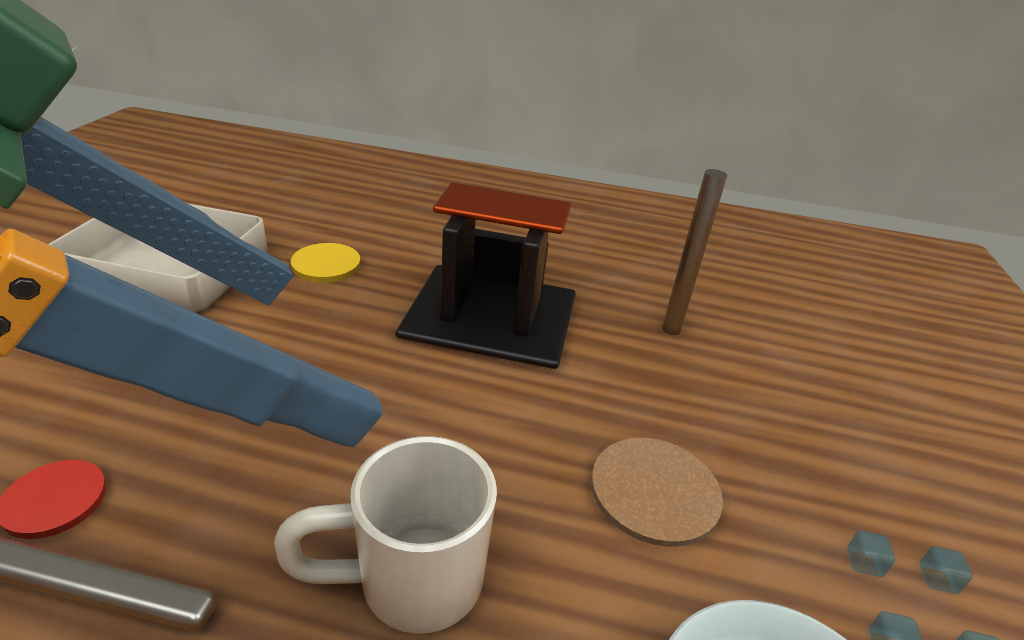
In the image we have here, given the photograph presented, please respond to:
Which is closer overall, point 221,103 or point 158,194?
point 158,194

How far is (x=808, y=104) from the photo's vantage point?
2626mm

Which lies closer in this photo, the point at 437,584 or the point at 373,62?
the point at 437,584

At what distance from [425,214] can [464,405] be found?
0.293 m

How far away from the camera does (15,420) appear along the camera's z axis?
0.397 metres

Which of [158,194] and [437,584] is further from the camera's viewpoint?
[437,584]

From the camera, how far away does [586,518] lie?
37.4 centimetres

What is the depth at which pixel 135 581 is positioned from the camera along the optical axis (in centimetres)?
30.7

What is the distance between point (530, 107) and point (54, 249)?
2895 millimetres

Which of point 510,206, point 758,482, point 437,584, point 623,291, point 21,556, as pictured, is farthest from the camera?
point 623,291

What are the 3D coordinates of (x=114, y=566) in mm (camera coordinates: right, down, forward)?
(-196, 122, 314)

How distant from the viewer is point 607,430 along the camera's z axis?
43.5 centimetres

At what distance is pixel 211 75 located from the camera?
308.9cm

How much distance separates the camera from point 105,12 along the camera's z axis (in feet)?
9.909

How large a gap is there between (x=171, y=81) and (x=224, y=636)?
3.503 m

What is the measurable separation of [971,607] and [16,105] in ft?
1.519

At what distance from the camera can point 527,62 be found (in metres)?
2.758

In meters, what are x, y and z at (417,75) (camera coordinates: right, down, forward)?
(-0.428, -1.107, 2.887)

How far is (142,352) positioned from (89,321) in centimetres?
1.4

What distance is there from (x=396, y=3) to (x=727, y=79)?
4.709 ft

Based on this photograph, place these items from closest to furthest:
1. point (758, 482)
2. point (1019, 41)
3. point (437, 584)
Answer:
1. point (437, 584)
2. point (758, 482)
3. point (1019, 41)

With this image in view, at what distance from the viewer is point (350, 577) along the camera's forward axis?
31.1 cm

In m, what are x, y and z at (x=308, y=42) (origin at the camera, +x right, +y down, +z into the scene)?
(-0.927, -1.263, 2.903)
